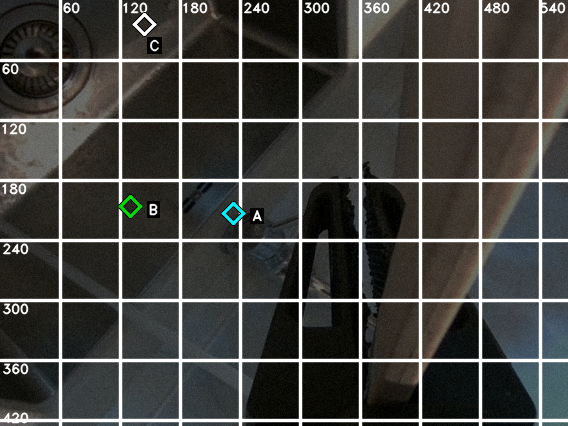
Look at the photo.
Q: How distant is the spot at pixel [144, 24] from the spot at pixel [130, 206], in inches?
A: 9.1
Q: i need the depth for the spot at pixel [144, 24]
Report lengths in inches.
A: 22.1
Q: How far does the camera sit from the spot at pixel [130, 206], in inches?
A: 20.7
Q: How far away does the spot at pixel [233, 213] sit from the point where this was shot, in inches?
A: 20.4
